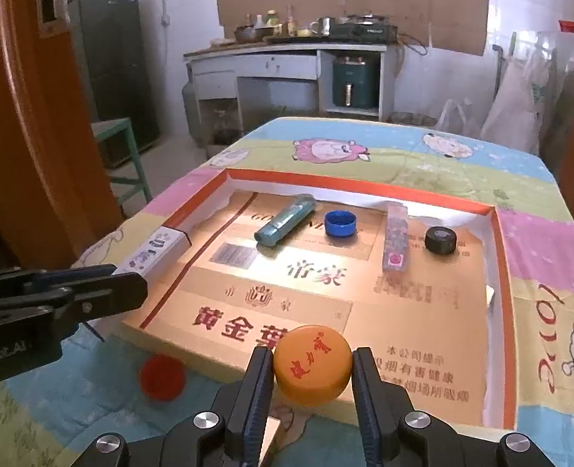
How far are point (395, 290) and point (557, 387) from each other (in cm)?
14.8

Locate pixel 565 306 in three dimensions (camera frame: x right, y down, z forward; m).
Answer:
(0.240, 0.056, 0.208)

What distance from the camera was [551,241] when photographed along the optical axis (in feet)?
0.92

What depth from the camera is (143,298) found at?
15.8 centimetres

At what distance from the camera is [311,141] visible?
52.9cm

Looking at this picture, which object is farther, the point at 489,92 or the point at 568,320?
the point at 489,92

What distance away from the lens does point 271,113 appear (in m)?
2.05

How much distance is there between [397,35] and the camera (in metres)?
1.52

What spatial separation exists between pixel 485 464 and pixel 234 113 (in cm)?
214.3

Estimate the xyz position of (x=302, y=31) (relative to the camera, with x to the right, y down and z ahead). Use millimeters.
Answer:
(68, -1303, 1853)

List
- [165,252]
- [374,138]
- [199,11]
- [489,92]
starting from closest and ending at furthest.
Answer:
[165,252] → [374,138] → [489,92] → [199,11]

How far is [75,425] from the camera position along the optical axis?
0.17m

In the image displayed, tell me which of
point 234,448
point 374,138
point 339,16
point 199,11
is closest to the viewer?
point 234,448

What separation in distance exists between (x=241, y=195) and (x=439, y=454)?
0.36 metres

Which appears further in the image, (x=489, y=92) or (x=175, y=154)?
(x=175, y=154)

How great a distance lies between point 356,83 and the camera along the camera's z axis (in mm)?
1609

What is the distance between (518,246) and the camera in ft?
0.91

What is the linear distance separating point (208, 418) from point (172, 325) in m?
0.18

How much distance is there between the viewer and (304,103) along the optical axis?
6.444 ft

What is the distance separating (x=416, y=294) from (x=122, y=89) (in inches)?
109.74

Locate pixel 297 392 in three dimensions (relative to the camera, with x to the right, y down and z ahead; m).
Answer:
(0.003, 0.055, 0.106)

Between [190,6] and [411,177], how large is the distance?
2.61 metres

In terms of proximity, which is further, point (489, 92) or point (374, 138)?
point (489, 92)
